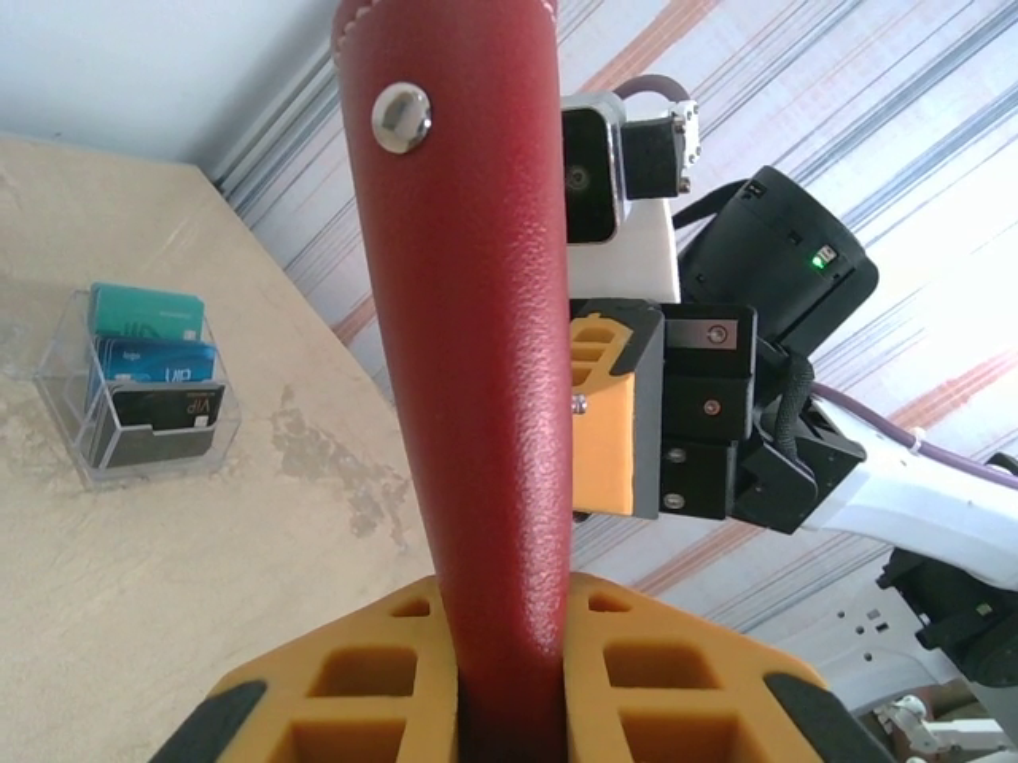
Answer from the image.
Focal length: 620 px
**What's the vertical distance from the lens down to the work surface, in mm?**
about 360 mm

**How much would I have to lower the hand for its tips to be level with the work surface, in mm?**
about 311 mm

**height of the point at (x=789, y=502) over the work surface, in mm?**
about 336 mm

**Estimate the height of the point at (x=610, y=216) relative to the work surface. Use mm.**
about 356 mm

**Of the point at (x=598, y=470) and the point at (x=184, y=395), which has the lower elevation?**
the point at (x=184, y=395)

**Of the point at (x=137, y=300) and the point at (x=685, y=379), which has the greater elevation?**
the point at (x=685, y=379)

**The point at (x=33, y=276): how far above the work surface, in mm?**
about 0 mm

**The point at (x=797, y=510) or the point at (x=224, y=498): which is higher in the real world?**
the point at (x=797, y=510)

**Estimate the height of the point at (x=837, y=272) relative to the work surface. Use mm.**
about 408 mm

